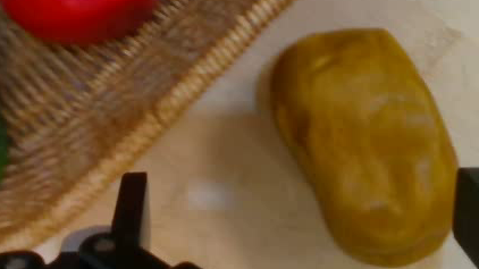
In reality, the yellow-orange potato-shaped vegetable @ [358, 118] is five centimetres wide.
At its longest, the yellow-orange potato-shaped vegetable @ [358, 118] measures roughly nine centimetres.
In camera coordinates, the yellow-orange potato-shaped vegetable @ [358, 118] has a depth of twenty-five centimetres.
